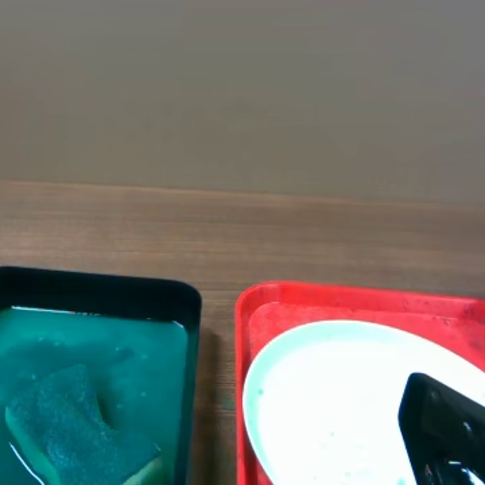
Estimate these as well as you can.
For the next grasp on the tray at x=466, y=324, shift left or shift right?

Right.

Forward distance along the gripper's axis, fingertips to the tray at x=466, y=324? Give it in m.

Roughly 0.248m.

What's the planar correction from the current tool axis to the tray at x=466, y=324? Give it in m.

Right by 0.253m and down by 0.164m.

